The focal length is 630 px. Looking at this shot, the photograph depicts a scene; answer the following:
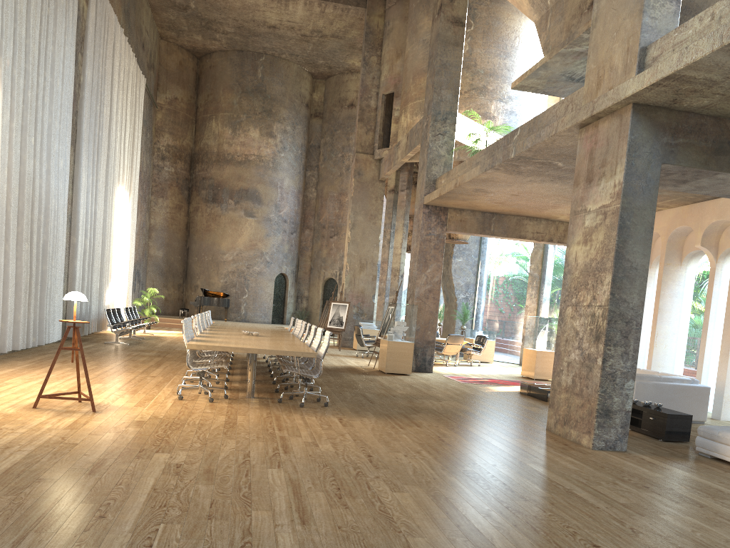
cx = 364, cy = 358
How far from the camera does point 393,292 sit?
2066 cm

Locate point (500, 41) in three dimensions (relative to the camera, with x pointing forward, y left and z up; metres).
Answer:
(17.05, -3.70, 8.64)

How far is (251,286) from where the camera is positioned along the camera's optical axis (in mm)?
26931

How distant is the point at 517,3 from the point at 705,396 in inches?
367

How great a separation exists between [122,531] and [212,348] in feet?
14.2

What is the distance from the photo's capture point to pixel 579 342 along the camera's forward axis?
7.56 m

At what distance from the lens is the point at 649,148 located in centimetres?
691

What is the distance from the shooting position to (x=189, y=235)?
27.8 m

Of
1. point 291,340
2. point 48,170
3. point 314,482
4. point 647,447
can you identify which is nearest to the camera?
point 314,482

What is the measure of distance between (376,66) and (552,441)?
17.2 m

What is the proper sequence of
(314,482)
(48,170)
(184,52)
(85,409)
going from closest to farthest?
(314,482)
(85,409)
(48,170)
(184,52)

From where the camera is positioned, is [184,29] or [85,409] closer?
[85,409]

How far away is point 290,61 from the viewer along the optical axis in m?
26.7

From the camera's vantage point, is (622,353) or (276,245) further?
(276,245)

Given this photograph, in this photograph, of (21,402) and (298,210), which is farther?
(298,210)

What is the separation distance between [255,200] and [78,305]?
12.8 m

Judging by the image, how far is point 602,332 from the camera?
23.3 feet

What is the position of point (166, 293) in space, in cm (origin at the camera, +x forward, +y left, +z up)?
(2704, 857, 281)

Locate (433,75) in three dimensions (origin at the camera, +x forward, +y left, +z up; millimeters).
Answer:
(14181, -1557, 6412)

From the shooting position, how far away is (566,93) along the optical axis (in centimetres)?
1301

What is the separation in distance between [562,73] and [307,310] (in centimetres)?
1885

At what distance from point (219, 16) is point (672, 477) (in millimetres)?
23328

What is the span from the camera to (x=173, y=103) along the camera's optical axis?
26.2m
